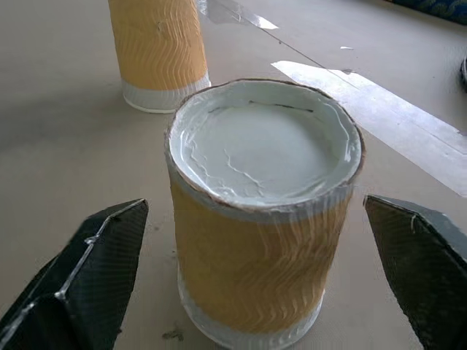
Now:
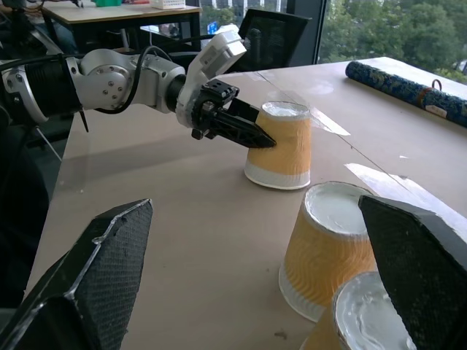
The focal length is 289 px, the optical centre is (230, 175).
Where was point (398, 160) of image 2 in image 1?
[340, 51]
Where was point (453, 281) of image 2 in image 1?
on the gripper
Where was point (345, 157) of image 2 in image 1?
[272, 54]
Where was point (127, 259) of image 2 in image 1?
on the gripper
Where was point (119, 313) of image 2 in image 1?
on the gripper
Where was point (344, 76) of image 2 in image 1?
out of view
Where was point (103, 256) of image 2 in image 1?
on the gripper
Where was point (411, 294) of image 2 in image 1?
on the gripper
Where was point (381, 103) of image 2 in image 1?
out of view
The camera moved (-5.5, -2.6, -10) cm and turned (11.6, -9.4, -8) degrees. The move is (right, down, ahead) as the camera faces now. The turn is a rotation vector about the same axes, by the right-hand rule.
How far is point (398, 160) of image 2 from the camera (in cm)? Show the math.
Match in image 1: (340, 51)
Lens distortion: small
With the camera's turn undone = (340, 51) rotated by (-11.6, 9.4, 8) degrees = (403, 128)
Shift in y = 128 - 160 = -32 px
Pixels from centre = 128 - 175 = -47 px
Depth = (focal length × move down - pixels from centre × move ahead) / shift = (289 × (-2.6) - (-47) × (-10)) / (-32) = (-751.4 - 470) / (-32) = -1221.4 / (-32) = 38.2 cm
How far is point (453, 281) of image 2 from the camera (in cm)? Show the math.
Match in image 1: it moves with the camera, so can't triangulate
Depth by eye ≈ 6.0 cm
